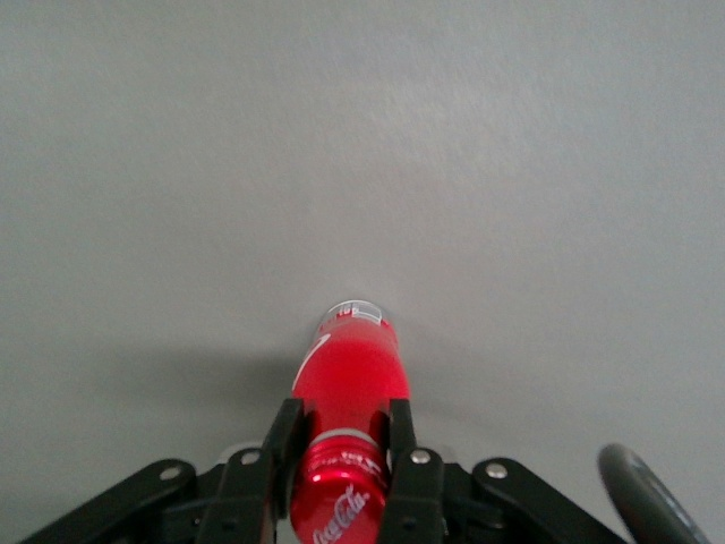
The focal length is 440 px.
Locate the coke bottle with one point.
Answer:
(346, 374)

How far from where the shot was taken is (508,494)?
9.3cm

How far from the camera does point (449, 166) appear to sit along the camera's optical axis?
286 millimetres

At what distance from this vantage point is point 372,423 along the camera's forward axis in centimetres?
13.8

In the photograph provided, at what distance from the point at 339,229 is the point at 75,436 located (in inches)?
9.04

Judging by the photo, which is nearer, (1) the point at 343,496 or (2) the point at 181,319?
(1) the point at 343,496

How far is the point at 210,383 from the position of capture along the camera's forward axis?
11.59 inches

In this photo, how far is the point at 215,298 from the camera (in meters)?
0.289

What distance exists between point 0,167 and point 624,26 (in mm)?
410

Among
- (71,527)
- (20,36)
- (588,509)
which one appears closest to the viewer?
(71,527)

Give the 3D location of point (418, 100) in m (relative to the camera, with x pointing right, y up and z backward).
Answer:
(0.033, 0.111, -0.281)

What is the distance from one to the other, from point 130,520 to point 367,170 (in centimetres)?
23.3

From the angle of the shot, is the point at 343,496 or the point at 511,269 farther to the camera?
the point at 511,269

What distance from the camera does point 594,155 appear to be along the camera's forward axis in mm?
287

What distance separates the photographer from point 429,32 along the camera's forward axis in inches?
10.88

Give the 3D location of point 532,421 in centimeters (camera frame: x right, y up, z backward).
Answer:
(11.6, -10.4, -30.5)

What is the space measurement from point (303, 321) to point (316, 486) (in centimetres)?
18.4

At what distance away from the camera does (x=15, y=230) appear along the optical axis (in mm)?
281
